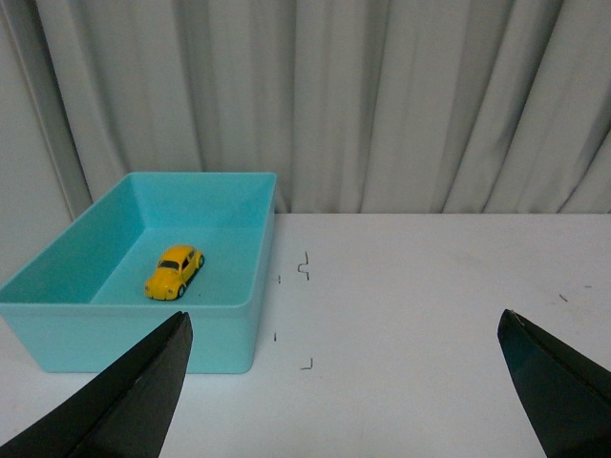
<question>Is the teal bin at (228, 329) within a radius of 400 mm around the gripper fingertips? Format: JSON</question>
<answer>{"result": true}</answer>
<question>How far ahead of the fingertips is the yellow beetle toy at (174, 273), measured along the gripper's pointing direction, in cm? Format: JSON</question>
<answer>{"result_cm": 31}</answer>
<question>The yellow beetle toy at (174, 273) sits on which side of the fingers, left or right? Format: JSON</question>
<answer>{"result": "left"}</answer>
